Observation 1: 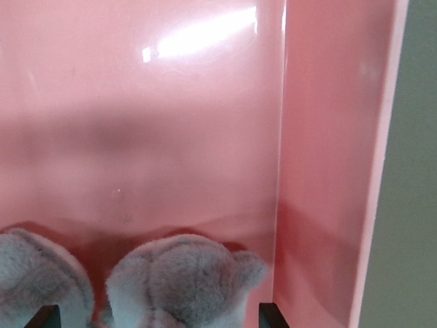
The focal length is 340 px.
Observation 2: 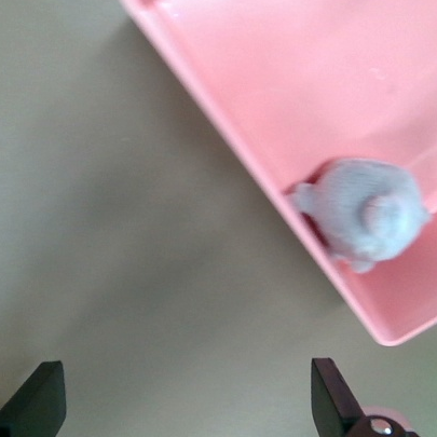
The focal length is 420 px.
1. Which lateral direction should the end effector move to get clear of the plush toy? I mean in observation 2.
Left
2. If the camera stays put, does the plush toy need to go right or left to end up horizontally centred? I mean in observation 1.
Right
